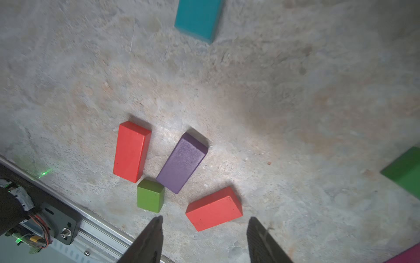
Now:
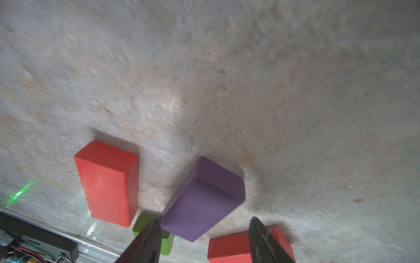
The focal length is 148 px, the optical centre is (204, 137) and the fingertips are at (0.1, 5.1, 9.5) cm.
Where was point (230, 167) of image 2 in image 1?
[201, 140]
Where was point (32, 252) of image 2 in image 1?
[43, 222]
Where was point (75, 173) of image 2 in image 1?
[108, 144]
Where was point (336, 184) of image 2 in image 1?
[256, 152]
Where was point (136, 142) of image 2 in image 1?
[151, 122]
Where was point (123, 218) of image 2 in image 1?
[134, 173]
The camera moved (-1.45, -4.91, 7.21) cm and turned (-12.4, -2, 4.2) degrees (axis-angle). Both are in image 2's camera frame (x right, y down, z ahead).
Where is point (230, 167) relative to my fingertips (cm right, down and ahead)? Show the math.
Same point in image 1: (201, 140)
Lens distortion: small
Corrected for the turn = (201, 140) rotated by (12.4, 2, -4.2) degrees = (205, 108)
Parallax in y = 108 − 167 = -59 px
Pixels from centre = 108 − 137 = -29 px
Depth = (focal length × move down − pixels from centre × move ahead) ÷ parallax = (148 × (-4.91) − (-29) × 7.21) ÷ (-59) = (-726.68 − (-209.09)) ÷ (-59) = -517.59 ÷ (-59) = 8.8 cm
Right of the camera = (x − centre x) × depth ÷ focal length = (230 − 204) × 8.8 ÷ 148 = 1.5 cm
Down from the camera = (y − centre y) × depth ÷ focal length = (167 − 137) × 8.8 ÷ 148 = 1.8 cm
Offset = (right, down, depth) − fingertips = (1.5, 1.8, 8.8) − (0.1, 5.1, 9.5) = (1.4, -3.3, -0.7) cm
If I closed now, would that point be between the fingertips? no
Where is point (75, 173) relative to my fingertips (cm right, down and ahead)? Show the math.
Same point in image 1: (108, 144)
Lens distortion: small
Corrected for the turn = (108, 144) rotated by (12.4, 2, -4.2) degrees = (114, 119)
Parallax in y = 119 − 173 = -54 px
Pixels from centre = 119 − 137 = -18 px
Depth = (focal length × move down − pixels from centre × move ahead) ÷ parallax = (148 × (-4.91) − (-18) × 7.21) ÷ (-54) = (-726.68 − (-129.78)) ÷ (-54) = -596.9 ÷ (-54) = 11.1 cm
Right of the camera ≈ -9.7 cm
Down from the camera ≈ 2.5 cm
Offset = (right, down, depth) − fingertips = (-9.7, 2.5, 11.1) − (0.1, 5.1, 9.5) = (-9.8, -2.6, 1.6) cm
If I closed now, would that point be between the fingertips? no
